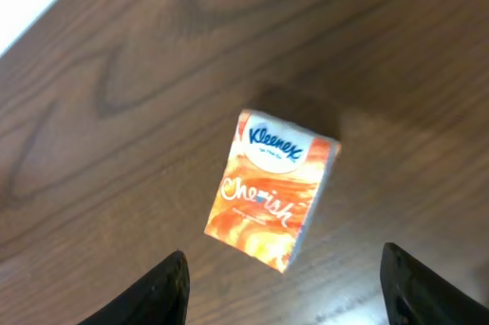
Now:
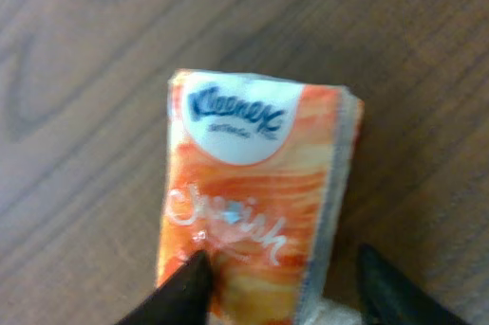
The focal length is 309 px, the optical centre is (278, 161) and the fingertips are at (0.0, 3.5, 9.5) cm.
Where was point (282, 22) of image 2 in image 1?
[298, 82]
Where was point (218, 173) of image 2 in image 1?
[257, 174]
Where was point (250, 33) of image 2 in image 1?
[278, 83]
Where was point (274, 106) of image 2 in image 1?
[298, 146]
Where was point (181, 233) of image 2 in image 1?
[226, 203]
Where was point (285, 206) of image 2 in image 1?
[293, 197]
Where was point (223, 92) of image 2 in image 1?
[270, 132]
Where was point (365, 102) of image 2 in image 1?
[342, 144]
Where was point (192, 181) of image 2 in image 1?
[239, 176]
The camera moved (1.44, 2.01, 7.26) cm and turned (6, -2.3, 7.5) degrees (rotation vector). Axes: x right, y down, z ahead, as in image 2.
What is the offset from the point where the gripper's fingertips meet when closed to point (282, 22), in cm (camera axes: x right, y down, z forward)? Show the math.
In image 1: (298, 82)
Lens distortion: small
With the camera's turn undone = (298, 82) rotated by (-6, 2.3, -7.5) degrees = (302, 113)
Parallax in y = 113 − 22 = 91 px
Pixels from centre = 113 − 161 = -48 px
Depth = (focal length × move down − pixels from centre × move ahead) ÷ parallax = (309 × 2.01 − (-48) × 7.26) ÷ 91 = (621.09 − (-348.48)) ÷ 91 = 969.57 ÷ 91 = 10.7 cm
Right of the camera = (x − centre x) × depth ÷ focal length = (282 − 278) × 10.7 ÷ 309 = 0.1 cm
Down from the camera = (y − centre y) × depth ÷ focal length = (22 − 161) × 10.7 ÷ 309 = -4.8 cm
Offset = (right, down, depth) − fingertips = (0.1, -4.8, 10.7) − (0.0, 3.5, 9.5) = (0.1, -8.3, 1.2) cm
Between the fingers? no
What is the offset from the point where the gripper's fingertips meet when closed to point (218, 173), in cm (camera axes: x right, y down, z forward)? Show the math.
In image 1: (257, 174)
Lens distortion: small
With the camera's turn undone = (257, 174) rotated by (-6, 2.3, -7.5) degrees = (273, 208)
Parallax in x = 273 − 218 = 55 px
Pixels from centre = 273 − 278 = -5 px
Depth = (focal length × move right − pixels from centre × move ahead) ÷ parallax = (309 × 1.44 − (-5) × 7.26) ÷ 55 = (444.96 − (-36.3)) ÷ 55 = 481.26 ÷ 55 = 8.8 cm
Right of the camera = (x − centre x) × depth ÷ focal length = (218 − 278) × 8.8 ÷ 309 = -1.7 cm
Down from the camera = (y − centre y) × depth ÷ focal length = (173 − 161) × 8.8 ÷ 309 = 0.3 cm
Offset = (right, down, depth) − fingertips = (-1.7, 0.3, 8.8) − (0.0, 3.5, 9.5) = (-1.7, -3.2, -0.7) cm
Between the fingers? no
